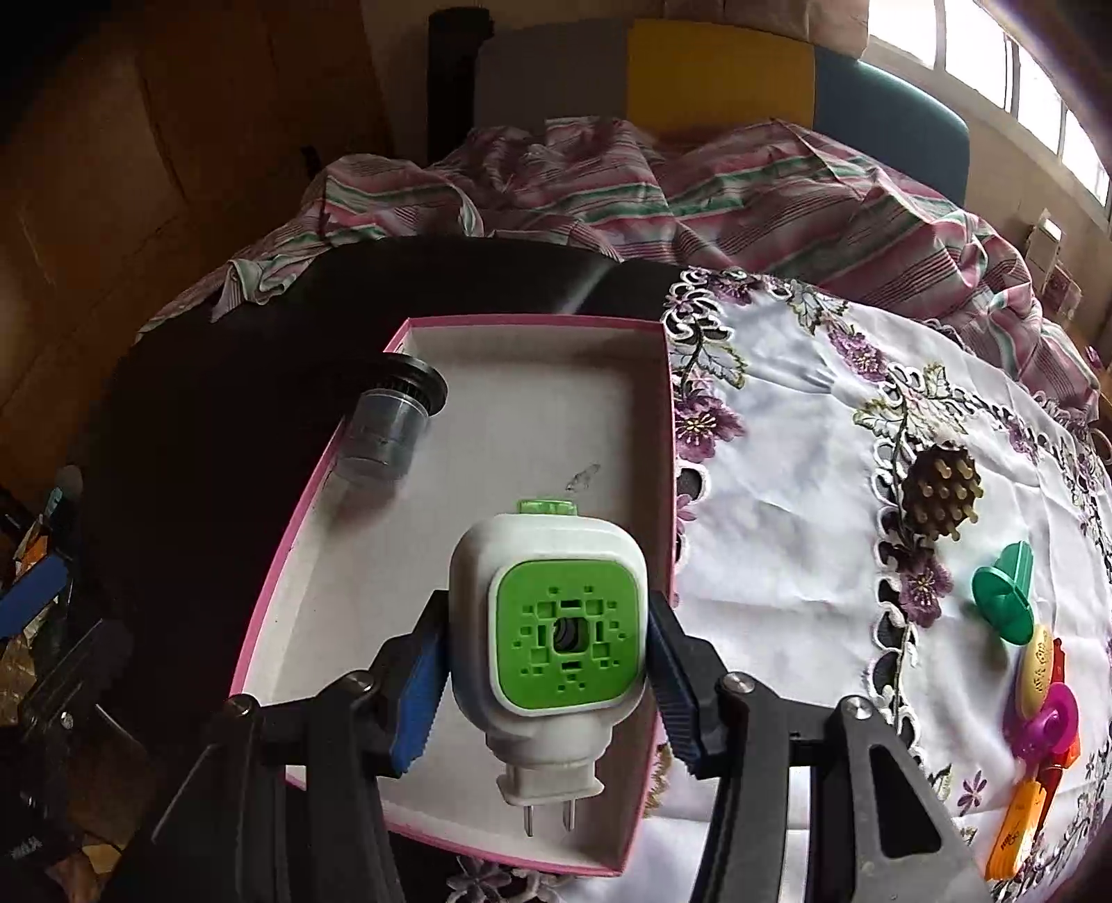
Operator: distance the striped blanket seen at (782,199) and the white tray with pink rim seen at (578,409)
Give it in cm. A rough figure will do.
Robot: The striped blanket seen at (782,199) and the white tray with pink rim seen at (578,409) are 49cm apart.
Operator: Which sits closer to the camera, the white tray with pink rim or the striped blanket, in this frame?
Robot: Of the striped blanket and the white tray with pink rim, the one nearer the lens is the white tray with pink rim.
